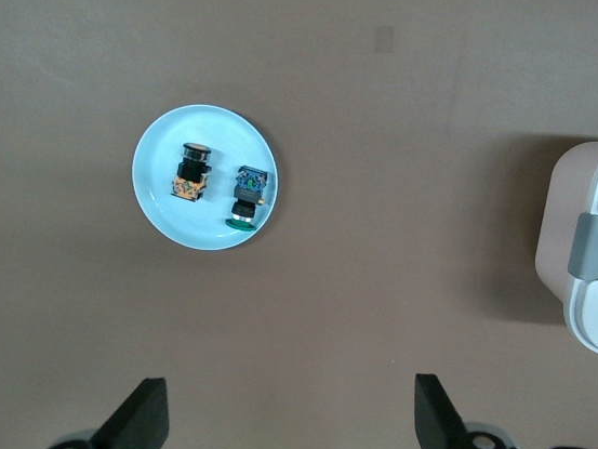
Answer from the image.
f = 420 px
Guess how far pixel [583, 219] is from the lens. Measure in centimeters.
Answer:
Depth: 38.6 centimeters.
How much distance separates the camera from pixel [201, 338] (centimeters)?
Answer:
61.1 centimeters.
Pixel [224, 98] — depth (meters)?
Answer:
0.525 meters from the camera.
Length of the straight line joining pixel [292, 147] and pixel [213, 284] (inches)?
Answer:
~8.6 inches
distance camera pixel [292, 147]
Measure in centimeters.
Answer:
Looks like 53.3 centimeters.
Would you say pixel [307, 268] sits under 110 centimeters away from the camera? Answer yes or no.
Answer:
yes
